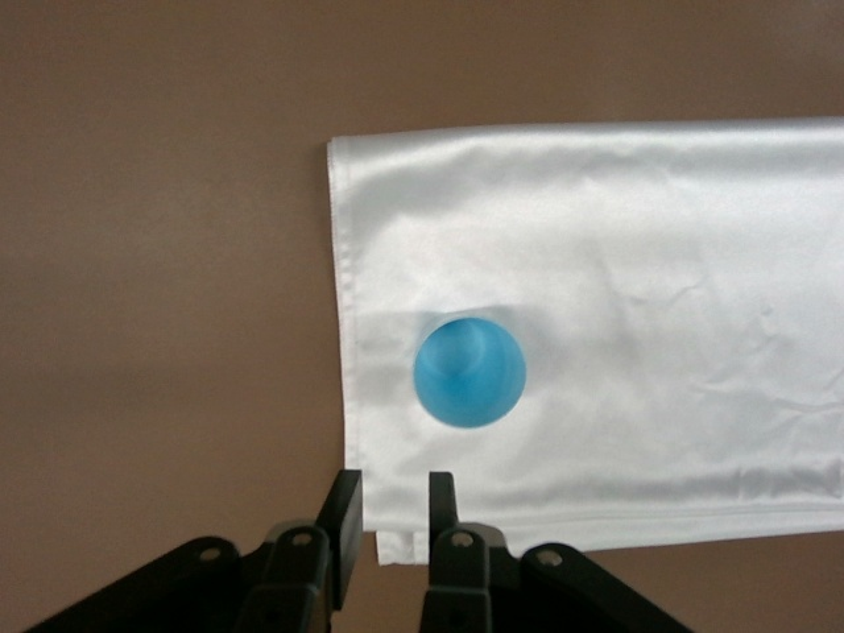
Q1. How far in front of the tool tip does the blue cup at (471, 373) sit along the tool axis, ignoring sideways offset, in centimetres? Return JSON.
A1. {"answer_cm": 24.9}

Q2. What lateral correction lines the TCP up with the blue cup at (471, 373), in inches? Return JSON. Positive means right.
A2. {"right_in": 1.8}

